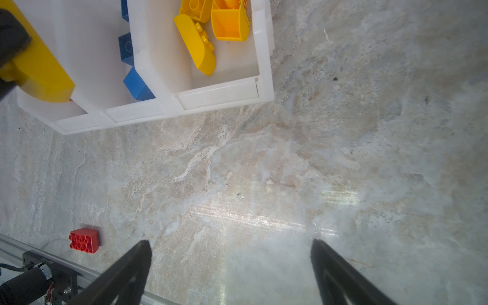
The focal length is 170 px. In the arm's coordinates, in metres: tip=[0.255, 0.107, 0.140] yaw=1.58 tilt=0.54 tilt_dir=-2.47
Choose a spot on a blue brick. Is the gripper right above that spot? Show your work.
Blue brick: at (124, 39)
Going straight down, the gripper lands at: (265, 189)
Gap right in the picture ≈ -0.194 m
Gap up in the picture ≈ 0.193 m
Picture right, in the arm's axes = (cos(yaw), sin(yaw)) = (cos(1.58), sin(1.58)) = (-0.009, 1.000)
Picture up, in the arm's axes = (-sin(yaw), cos(yaw)) = (-1.000, -0.009)
Move = gap right * picture right + gap up * picture up = -0.194 * (-0.009, 1.000) + 0.193 * (-1.000, -0.009) = (-0.191, -0.196) m
Goal = tip + move = (0.255, 0.107) + (-0.191, -0.196) = (0.064, -0.089) m
Distance to move = sqrt((-0.191)^2 + (-0.196)^2) = 0.274 m
Lined up (within 0.02 m)? 0.274 >= 0.02, so no
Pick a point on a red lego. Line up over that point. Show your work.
Red lego: at (84, 237)
Going straight down, the gripper lands at: (265, 189)
Gap right in the picture ≈ -0.335 m
Gap up in the picture ≈ -0.111 m
Picture right, in the arm's axes = (cos(yaw), sin(yaw)) = (cos(1.58), sin(1.58)) = (-0.009, 1.000)
Picture up, in the arm's axes = (-sin(yaw), cos(yaw)) = (-1.000, -0.009)
Move = gap right * picture right + gap up * picture up = -0.335 * (-0.009, 1.000) + (-0.111) * (-1.000, -0.009) = (0.114, -0.334) m
Goal = tip + move = (0.255, 0.107) + (0.114, -0.334) = (0.369, -0.227) m
Distance to move = sqrt(0.114^2 + (-0.334)^2) = 0.353 m
Lined up already (within 0.02 m)? 0.353 >= 0.02, so no
